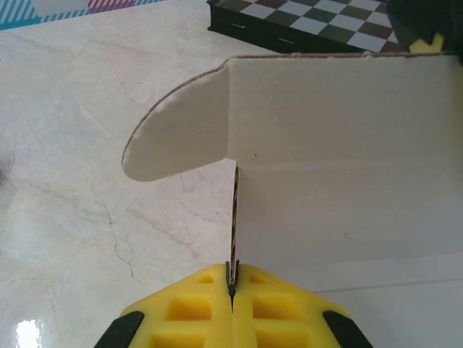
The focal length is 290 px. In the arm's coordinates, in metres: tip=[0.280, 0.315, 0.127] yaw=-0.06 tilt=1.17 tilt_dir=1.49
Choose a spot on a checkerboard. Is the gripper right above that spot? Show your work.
Checkerboard: pixel (318, 17)
Going straight down, the gripper lands at: (225, 347)
Gap right in the picture ≈ 0.131 m
Gap up in the picture ≈ 0.393 m
Picture right, in the arm's axes = (cos(yaw), sin(yaw)) = (cos(-0.06), sin(-0.06)) = (0.998, -0.060)
Picture up, in the arm's axes = (-sin(yaw), cos(yaw)) = (0.060, 0.998)
Move = gap right * picture right + gap up * picture up = 0.131 * (0.998, -0.060) + 0.393 * (0.060, 0.998) = (0.154, 0.384) m
Goal = tip + move = (0.280, 0.315) + (0.154, 0.384) = (0.434, 0.699) m
Length of the move = sqrt(0.154^2 + 0.384^2) = 0.414 m
Lined up (within 0.02 m)? 0.414 >= 0.02, so no
